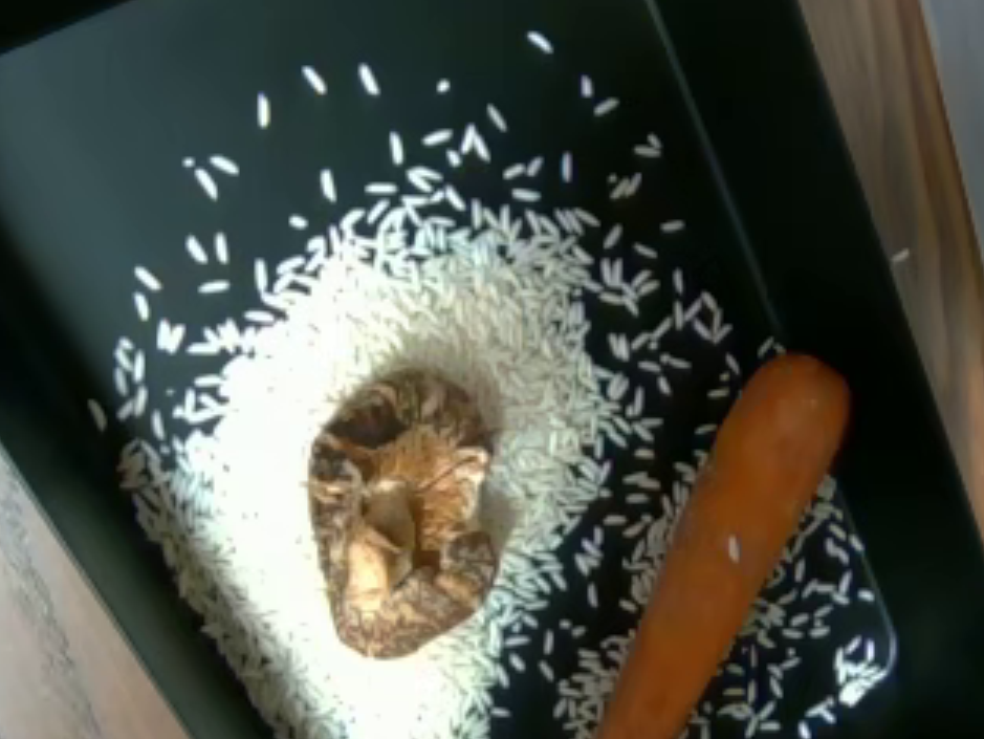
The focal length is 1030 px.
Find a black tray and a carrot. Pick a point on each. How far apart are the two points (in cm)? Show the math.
Black tray: pixel (680, 20), depth ≈ 24.6 cm
Carrot: pixel (778, 444), depth ≈ 25.1 cm
Gap across the image ≈ 10.5 cm
Depth gap = 25.1 - 24.6 = 0.5 cm
Distance = √(gap across the image² + depth gap²) = √(10.5² + 0.5²) = 10.5 cm
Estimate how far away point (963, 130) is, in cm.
28.0
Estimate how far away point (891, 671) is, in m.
0.308
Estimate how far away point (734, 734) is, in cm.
29.4
